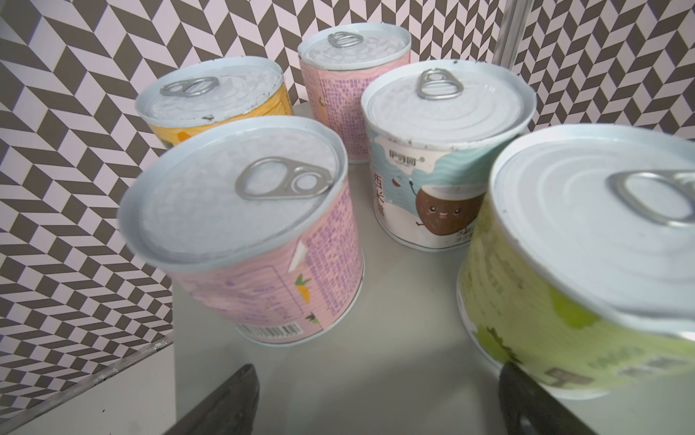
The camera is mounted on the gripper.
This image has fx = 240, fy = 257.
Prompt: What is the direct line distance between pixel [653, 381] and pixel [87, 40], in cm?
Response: About 47.0cm.

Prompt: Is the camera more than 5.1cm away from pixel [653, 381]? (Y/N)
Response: Y

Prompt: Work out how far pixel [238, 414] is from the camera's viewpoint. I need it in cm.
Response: Its depth is about 8.0cm.

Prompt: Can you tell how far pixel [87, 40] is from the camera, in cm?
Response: I'd estimate 23.4cm.

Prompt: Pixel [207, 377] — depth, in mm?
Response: Roughly 104mm from the viewpoint.

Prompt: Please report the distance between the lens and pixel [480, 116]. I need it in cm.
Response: 10.1cm from the camera.

